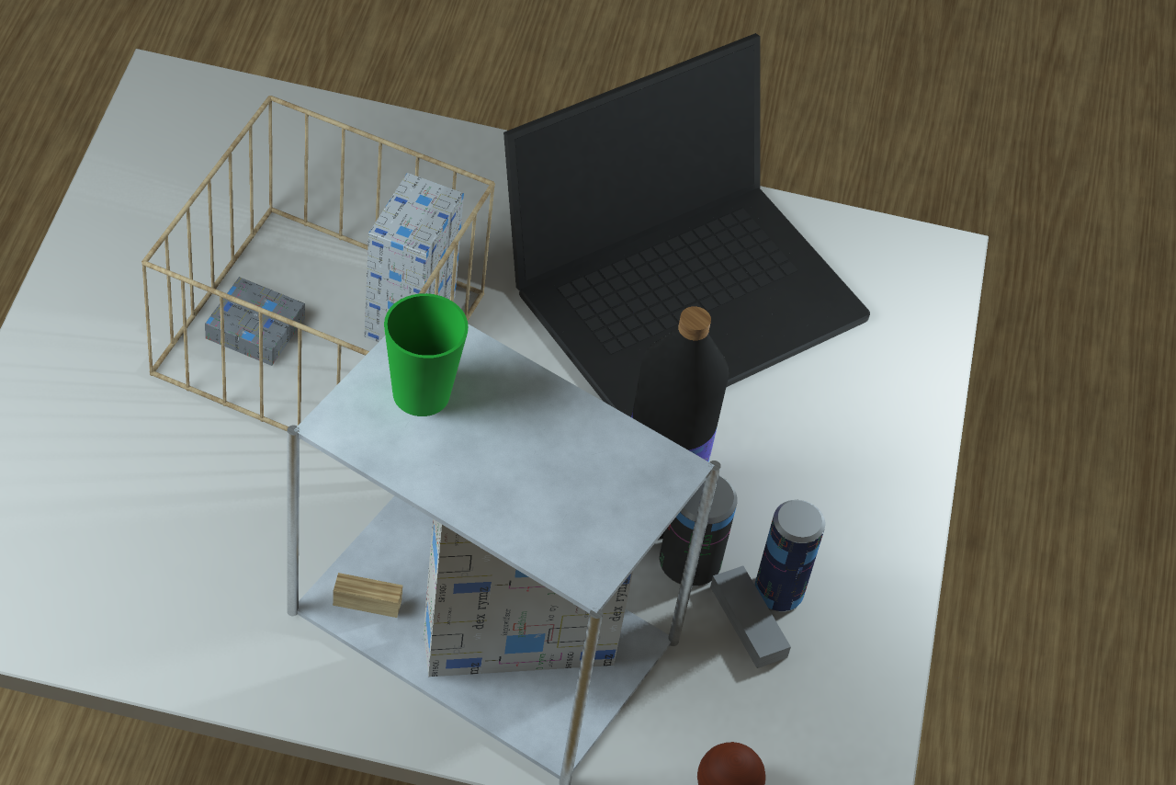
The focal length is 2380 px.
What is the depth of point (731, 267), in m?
2.76
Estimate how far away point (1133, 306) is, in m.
4.03
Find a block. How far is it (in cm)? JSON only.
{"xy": [367, 595], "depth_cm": 240.2}
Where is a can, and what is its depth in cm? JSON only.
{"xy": [789, 554], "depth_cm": 239.6}
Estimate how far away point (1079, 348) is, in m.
3.96
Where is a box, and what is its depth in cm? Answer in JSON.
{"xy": [410, 247], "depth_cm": 251.2}
